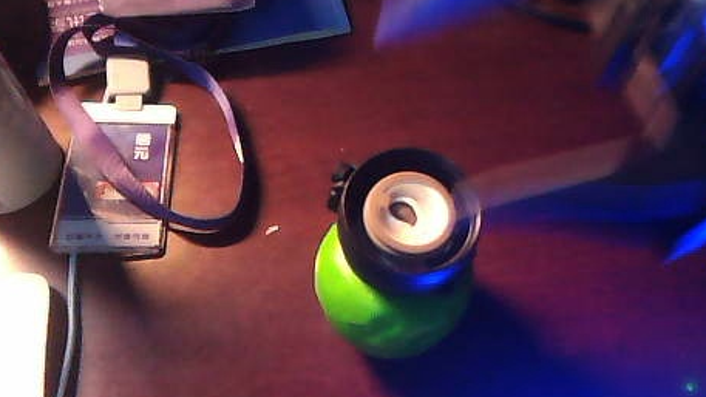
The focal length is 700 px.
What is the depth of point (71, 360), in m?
0.374
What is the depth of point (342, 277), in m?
0.335
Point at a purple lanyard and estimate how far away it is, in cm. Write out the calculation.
Location: (101, 30)
Edge pixels: (101, 172), (204, 69)
Span in pixels = √((204 - 101)² + (172 - 69)²) = 146 px
True span ≈ 9.5 cm
Distance from the camera = focal length × true span / span in pixels = 700 × 9.5 / 146 = 45.5 cm
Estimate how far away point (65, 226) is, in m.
0.406
